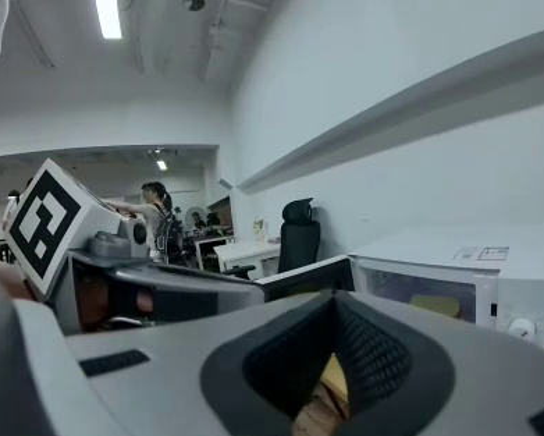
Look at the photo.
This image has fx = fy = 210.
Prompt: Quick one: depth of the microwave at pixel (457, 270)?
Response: 26 centimeters

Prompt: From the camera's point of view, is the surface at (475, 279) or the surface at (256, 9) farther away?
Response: The surface at (256, 9)

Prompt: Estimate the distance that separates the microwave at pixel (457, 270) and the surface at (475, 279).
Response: 3 centimeters

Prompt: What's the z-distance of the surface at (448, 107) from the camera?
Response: 53 centimeters

